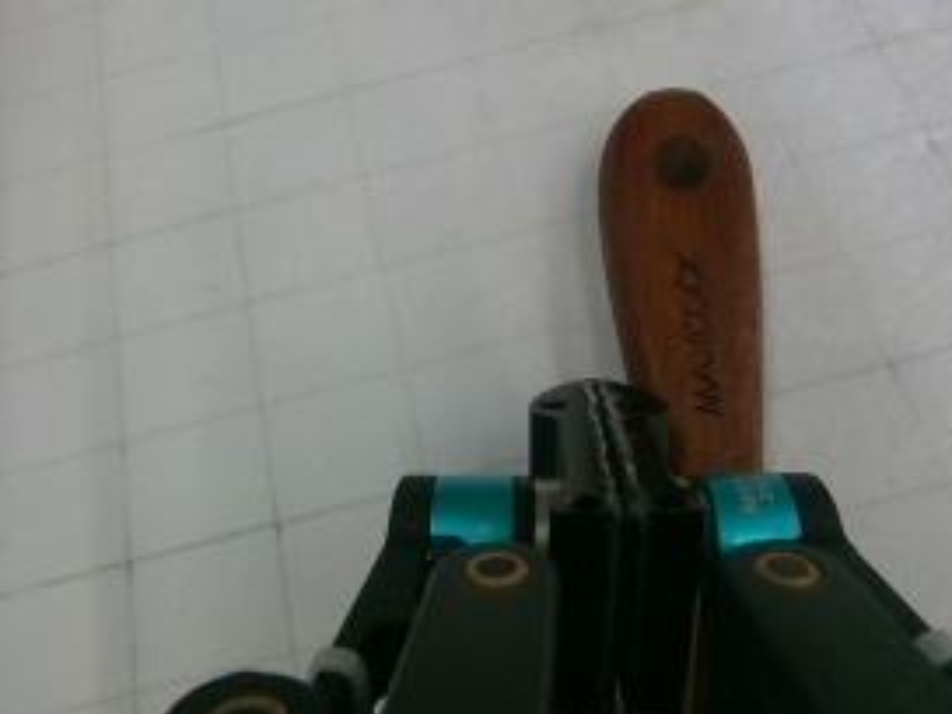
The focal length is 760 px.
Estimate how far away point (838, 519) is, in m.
0.075
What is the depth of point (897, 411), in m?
0.112
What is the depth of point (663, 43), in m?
0.140
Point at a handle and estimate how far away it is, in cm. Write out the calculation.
Position in the image: (677, 204)
Edge pixels: (612, 285), (759, 281)
Apparent span = √((759 - 612)² + (285 - 281)²) = 147 px
Actual span ≈ 2.1 cm
Depth = focal length · actual span / apparent span = 760 · 2.1 / 147 = 10.9 cm
